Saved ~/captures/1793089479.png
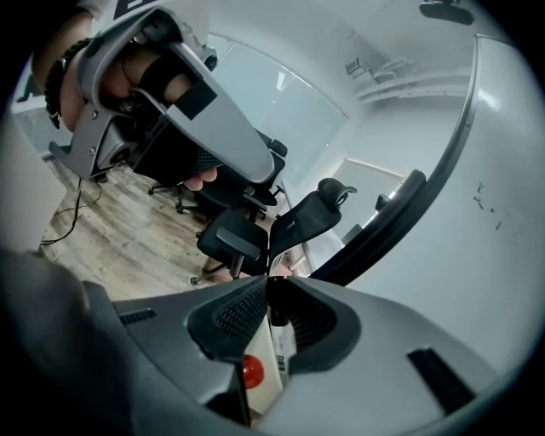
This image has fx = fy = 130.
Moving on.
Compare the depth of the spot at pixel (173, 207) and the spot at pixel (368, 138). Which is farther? Of the spot at pixel (173, 207) and the spot at pixel (368, 138), the more distant from the viewpoint is the spot at pixel (368, 138).
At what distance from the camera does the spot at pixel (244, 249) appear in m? Relative to the camera, the spot at pixel (244, 249) sits at a depth of 0.62m.
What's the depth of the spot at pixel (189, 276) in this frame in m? The range from the camera to the spot at pixel (189, 276) is 0.88m.
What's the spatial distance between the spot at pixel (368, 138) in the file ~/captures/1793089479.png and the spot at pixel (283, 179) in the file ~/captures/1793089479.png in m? Measured in 3D, the distance from the spot at pixel (368, 138) in the file ~/captures/1793089479.png to the spot at pixel (283, 179) in the file ~/captures/1793089479.png is 1.61m.
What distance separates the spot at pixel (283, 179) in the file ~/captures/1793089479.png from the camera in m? The range from the camera to the spot at pixel (283, 179) in the file ~/captures/1793089479.png is 2.26m.
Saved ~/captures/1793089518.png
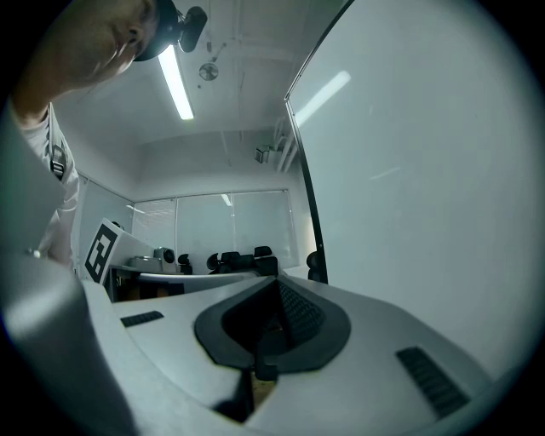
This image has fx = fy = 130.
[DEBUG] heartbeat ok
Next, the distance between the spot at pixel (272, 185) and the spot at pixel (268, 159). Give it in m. The 3D distance between the spot at pixel (272, 185) and the spot at pixel (268, 159) comes to 0.59m.
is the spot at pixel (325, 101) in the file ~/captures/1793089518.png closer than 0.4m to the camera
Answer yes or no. Yes
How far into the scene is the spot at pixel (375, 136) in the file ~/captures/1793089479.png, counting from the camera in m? The distance between the lens and the spot at pixel (375, 136) in the file ~/captures/1793089479.png is 1.47m.
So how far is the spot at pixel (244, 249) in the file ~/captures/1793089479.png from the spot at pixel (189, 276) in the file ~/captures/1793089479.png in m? Taking depth into account, the spot at pixel (244, 249) in the file ~/captures/1793089479.png and the spot at pixel (189, 276) in the file ~/captures/1793089479.png are 0.70m apart.
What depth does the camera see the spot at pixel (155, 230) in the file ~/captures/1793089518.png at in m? The distance between the lens and the spot at pixel (155, 230) in the file ~/captures/1793089518.png is 2.06m.
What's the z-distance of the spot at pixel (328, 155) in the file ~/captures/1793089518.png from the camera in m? The distance between the lens and the spot at pixel (328, 155) in the file ~/captures/1793089518.png is 0.20m.
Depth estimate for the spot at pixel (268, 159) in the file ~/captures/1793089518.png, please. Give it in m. The spot at pixel (268, 159) in the file ~/captures/1793089518.png lies at roughly 2.62m from the camera.
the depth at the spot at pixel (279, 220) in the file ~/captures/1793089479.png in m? The image puts the spot at pixel (279, 220) in the file ~/captures/1793089479.png at a depth of 1.07m.
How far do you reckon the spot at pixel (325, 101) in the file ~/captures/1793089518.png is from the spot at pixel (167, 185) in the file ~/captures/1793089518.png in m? The direct distance between the spot at pixel (325, 101) in the file ~/captures/1793089518.png and the spot at pixel (167, 185) in the file ~/captures/1793089518.png works out to 3.21m.
